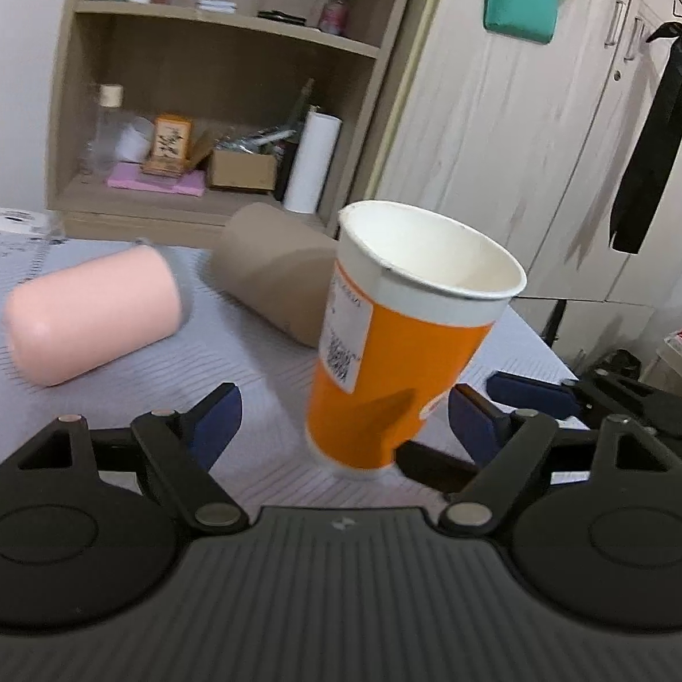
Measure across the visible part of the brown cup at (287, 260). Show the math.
True size ≈ 7.7 cm
Endpoints: (253, 311), (312, 225)
Size in pixels = √((312 - 253)² + (311 - 225)²) = 104 px
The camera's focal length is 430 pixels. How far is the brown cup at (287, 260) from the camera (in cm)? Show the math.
Depth = focal length · true size / size in pixels = 430 · 7.7 / 104 = 31.8 cm
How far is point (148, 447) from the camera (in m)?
0.080
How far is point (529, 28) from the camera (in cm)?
51.5
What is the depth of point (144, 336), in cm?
24.2
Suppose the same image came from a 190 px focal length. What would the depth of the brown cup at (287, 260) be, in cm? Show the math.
Depth = focal length · true size / size in pixels = 190 · 7.7 / 104 = 14.1 cm
